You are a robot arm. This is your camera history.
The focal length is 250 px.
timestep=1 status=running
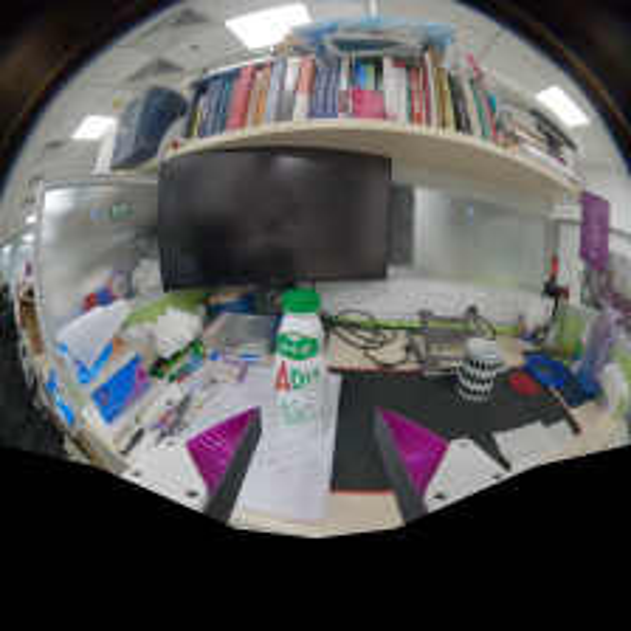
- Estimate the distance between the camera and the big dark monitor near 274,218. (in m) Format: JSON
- {"value_m": 0.511}
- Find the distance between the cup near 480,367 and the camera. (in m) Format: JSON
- {"value_m": 0.352}
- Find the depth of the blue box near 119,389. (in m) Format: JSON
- {"value_m": 0.295}
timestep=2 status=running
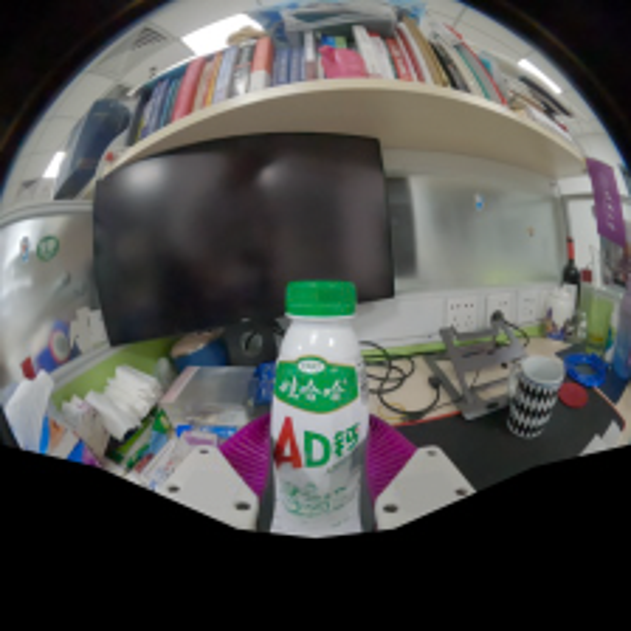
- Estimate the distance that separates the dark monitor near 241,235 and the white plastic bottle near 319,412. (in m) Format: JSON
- {"value_m": 0.338}
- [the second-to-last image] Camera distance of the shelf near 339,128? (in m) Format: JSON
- {"value_m": 0.341}
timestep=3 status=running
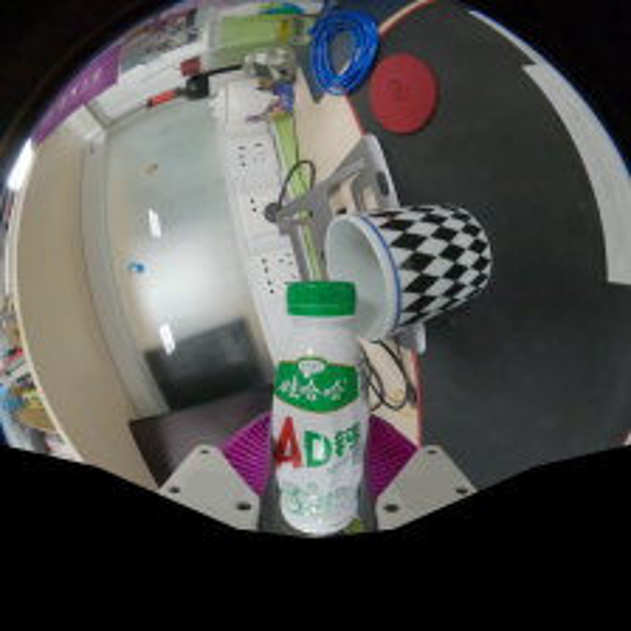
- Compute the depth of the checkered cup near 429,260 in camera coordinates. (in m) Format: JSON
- {"value_m": 0.120}
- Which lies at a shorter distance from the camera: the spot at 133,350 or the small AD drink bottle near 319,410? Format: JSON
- {"value": "small AD drink bottle near 319,410"}
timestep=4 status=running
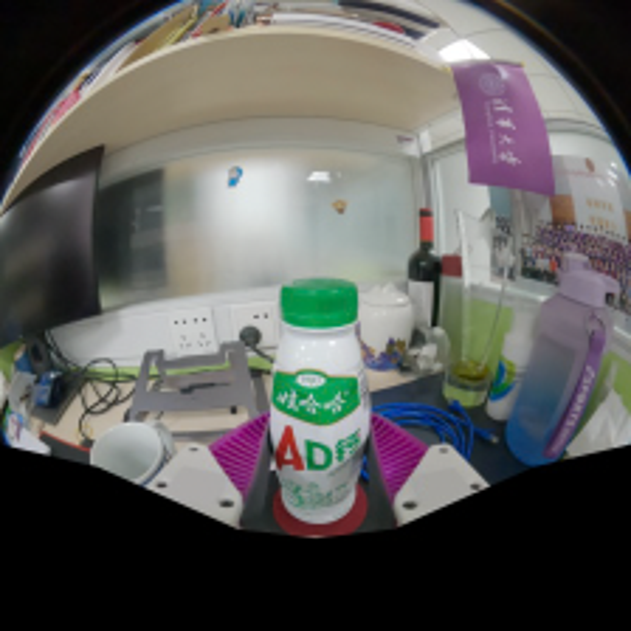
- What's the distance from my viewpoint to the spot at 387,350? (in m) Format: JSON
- {"value_m": 0.380}
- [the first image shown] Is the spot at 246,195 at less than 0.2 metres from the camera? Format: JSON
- {"value": false}
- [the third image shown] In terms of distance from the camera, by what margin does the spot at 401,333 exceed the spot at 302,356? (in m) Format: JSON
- {"value_m": 0.167}
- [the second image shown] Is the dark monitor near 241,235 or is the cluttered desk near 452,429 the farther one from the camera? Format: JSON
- {"value": "dark monitor"}
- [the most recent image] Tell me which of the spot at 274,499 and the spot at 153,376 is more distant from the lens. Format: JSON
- {"value": "spot at 153,376"}
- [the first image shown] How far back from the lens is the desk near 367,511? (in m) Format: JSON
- {"value_m": 0.200}
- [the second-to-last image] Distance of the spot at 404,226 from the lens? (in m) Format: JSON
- {"value_m": 0.120}
